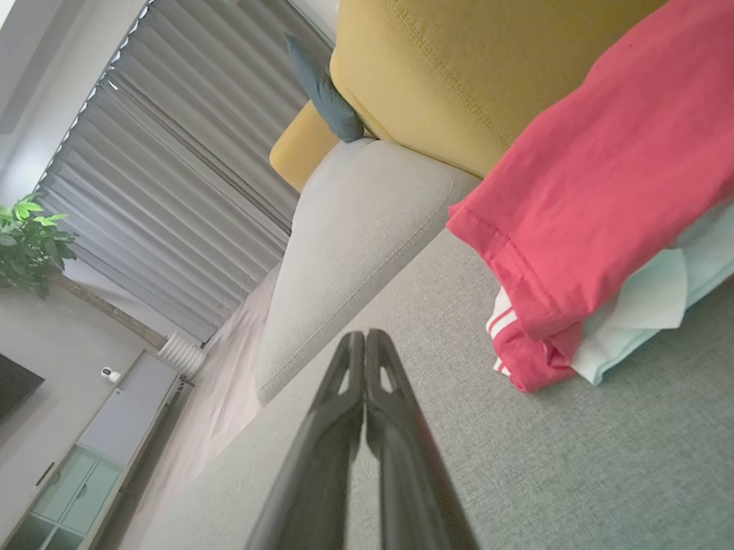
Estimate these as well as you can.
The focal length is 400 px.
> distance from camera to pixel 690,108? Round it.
16 centimeters
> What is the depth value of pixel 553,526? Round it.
15 centimeters
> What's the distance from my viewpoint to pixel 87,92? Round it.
325 centimeters
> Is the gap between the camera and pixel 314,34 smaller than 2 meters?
no
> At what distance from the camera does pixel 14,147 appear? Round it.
329 centimeters
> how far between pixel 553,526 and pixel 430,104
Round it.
55 centimeters
